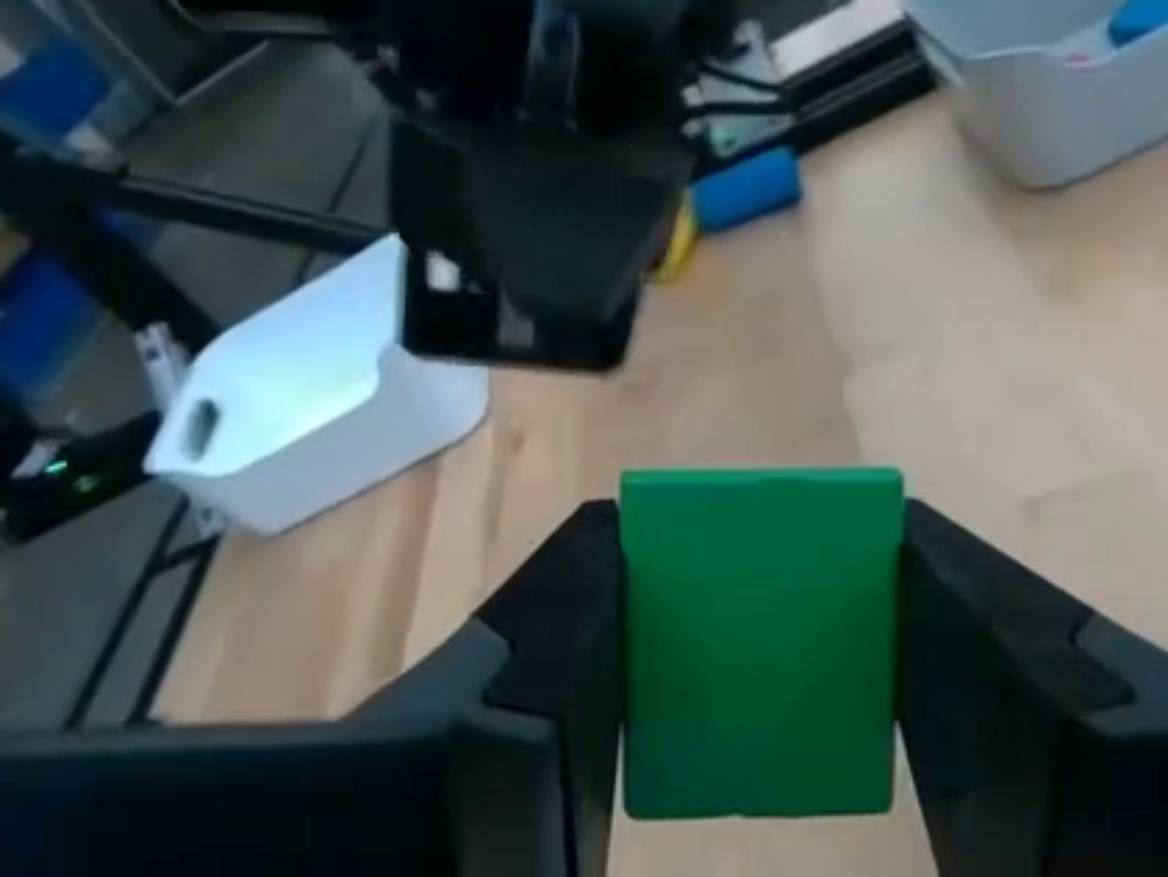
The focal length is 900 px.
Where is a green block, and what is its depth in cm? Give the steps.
Location: (761, 634)
Edge pixels: (762, 467), (762, 817)
Span in pixels = 817 - 467 = 350 px
Actual span: about 3.6 cm
Distance = focal length * actual span / span in pixels = 900 * 3.6 / 350 = 9.3 cm
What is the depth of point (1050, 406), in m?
0.343
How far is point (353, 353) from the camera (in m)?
0.598
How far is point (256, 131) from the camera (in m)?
3.638
